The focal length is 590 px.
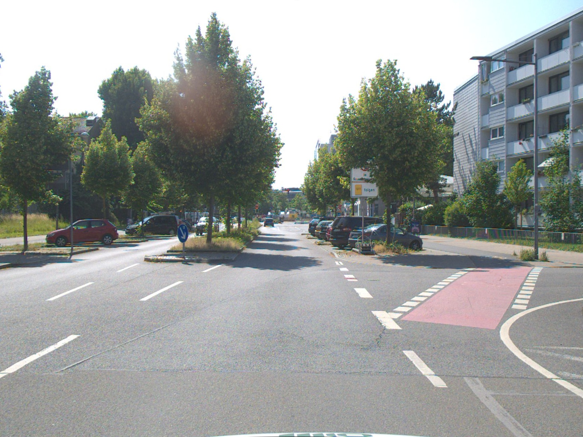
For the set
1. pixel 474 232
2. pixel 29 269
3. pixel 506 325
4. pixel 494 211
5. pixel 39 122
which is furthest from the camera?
pixel 474 232

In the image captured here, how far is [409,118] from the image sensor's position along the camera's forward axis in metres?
25.0

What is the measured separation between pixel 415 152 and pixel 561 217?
558 inches

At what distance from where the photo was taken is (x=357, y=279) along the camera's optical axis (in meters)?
14.5

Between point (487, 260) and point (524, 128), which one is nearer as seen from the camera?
point (487, 260)

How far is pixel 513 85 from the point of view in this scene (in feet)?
150

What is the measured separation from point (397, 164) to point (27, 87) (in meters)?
16.1

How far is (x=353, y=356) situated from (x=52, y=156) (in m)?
21.4

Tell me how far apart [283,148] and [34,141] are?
1071 cm

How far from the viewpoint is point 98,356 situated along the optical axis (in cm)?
644

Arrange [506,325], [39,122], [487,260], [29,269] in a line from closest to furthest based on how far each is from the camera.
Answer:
[506,325], [29,269], [487,260], [39,122]

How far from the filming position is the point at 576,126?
1537 inches

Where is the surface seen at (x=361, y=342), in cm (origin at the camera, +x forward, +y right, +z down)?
(739, 88, 149)

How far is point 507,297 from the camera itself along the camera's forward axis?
11584mm

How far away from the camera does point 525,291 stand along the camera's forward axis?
40.8 ft

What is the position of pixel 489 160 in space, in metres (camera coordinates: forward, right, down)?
(41.48, 14.01, -3.88)

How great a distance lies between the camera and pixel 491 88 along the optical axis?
160 ft

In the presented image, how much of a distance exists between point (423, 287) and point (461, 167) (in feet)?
164

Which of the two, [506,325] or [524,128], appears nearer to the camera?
[506,325]

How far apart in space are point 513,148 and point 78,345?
44213 millimetres

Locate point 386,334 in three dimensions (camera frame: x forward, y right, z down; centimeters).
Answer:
(790, 127, 149)

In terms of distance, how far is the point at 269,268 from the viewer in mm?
17809

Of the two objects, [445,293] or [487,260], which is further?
[487,260]
